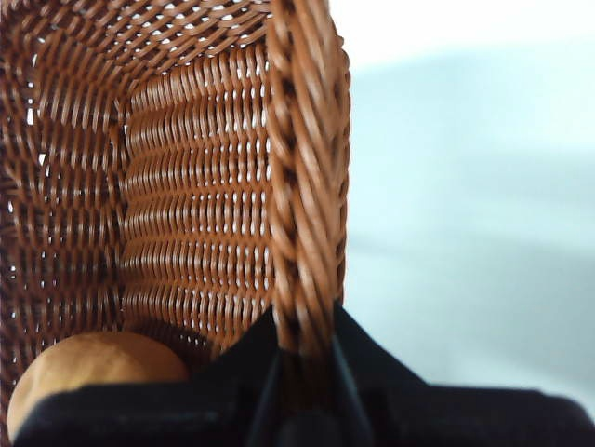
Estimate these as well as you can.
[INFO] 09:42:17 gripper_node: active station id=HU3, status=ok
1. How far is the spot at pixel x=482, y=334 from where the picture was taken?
approximately 24.7 centimeters
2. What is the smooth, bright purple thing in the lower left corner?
It's tan or yellowish-brown, not purple.
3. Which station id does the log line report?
The log line reports station id HU3.
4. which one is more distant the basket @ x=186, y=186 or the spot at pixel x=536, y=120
the spot at pixel x=536, y=120
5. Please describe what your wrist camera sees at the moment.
A brown woven wicker basket fills the left side of the view, with its thick braided rim running down the middle. A smooth, rounded tan object sits at the lower left, and dark gripper fingers are at the bottom edge around the rim. The right side is a pale, bluish-white blurry surface.
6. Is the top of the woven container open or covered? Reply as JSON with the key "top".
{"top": "open"}
